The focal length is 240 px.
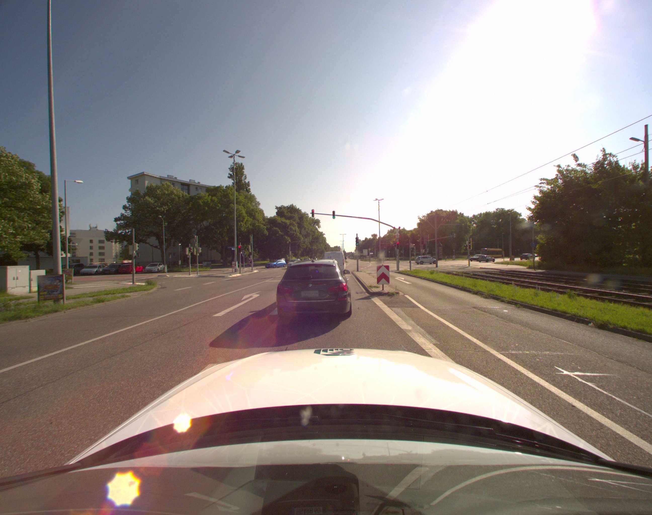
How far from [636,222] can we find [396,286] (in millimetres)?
25192

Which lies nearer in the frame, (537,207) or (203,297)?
(203,297)

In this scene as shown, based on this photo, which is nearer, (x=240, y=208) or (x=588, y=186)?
(x=588, y=186)

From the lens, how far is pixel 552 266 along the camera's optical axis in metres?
25.3

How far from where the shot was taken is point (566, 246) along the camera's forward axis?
2490cm

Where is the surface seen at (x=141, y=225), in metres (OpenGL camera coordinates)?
(-35.44, 5.61, -45.69)

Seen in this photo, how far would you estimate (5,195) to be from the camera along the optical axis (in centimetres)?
1832

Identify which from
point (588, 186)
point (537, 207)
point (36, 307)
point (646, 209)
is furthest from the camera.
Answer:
point (537, 207)

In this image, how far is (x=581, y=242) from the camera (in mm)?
22977

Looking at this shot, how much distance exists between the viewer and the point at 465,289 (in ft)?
36.2

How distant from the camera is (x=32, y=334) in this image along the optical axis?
5592 millimetres

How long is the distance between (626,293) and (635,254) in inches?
653

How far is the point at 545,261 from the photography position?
28.1 metres

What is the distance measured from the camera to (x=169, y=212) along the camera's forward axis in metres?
49.7

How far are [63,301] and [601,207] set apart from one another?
3474 cm

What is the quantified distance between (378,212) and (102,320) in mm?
52478

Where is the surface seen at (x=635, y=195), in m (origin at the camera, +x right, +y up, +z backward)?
(23.05, 4.56, -18.48)

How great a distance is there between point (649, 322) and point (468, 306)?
337cm

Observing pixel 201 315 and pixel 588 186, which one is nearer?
pixel 201 315

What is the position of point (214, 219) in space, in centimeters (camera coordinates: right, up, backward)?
(-2658, 829, -5608)

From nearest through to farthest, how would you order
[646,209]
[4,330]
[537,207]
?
[4,330], [646,209], [537,207]

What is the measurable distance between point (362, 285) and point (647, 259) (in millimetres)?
23152

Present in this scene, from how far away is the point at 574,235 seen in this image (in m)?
24.6
